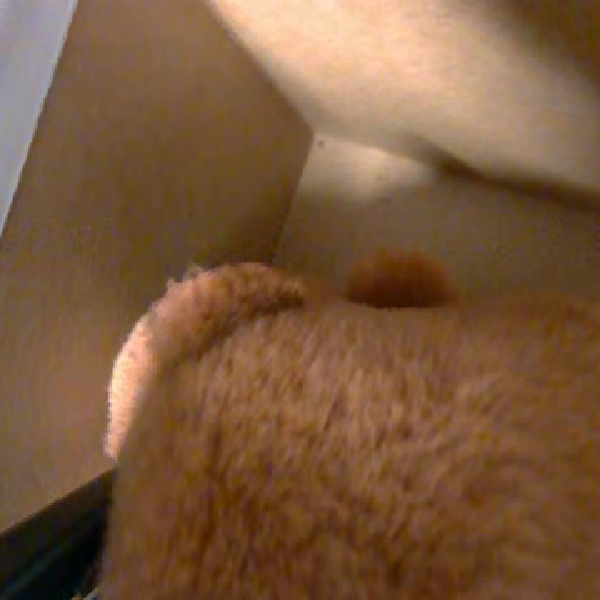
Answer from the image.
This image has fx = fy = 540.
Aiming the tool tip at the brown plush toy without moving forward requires 1 mm to the right and 32 mm up.
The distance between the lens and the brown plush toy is 58 mm.
